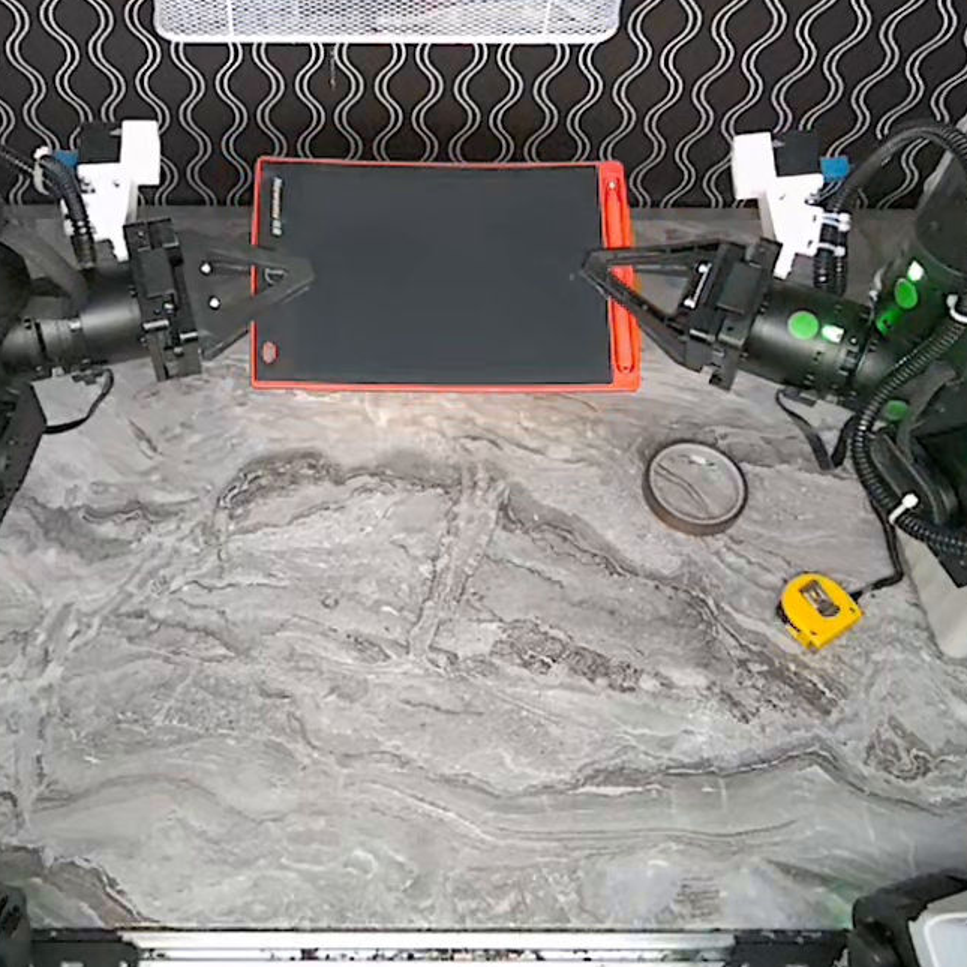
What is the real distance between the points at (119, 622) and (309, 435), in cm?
24.3
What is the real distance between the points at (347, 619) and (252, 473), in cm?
16.7
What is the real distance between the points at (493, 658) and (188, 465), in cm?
32.4
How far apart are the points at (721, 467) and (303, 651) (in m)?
0.416
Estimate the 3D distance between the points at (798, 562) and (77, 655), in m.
0.617
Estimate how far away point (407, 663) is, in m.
0.911
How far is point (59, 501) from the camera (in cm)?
100.4
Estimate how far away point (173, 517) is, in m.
0.998
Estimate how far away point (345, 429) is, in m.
1.057
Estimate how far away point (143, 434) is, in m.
1.050
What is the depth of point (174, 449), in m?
1.041
